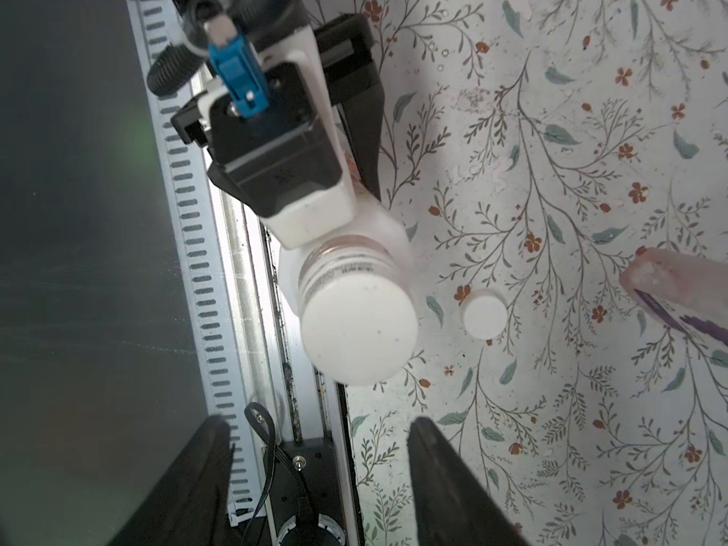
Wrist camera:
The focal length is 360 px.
- How far off is the white cap seen at (486, 316) from the hand's fingertips?
- 274 millimeters
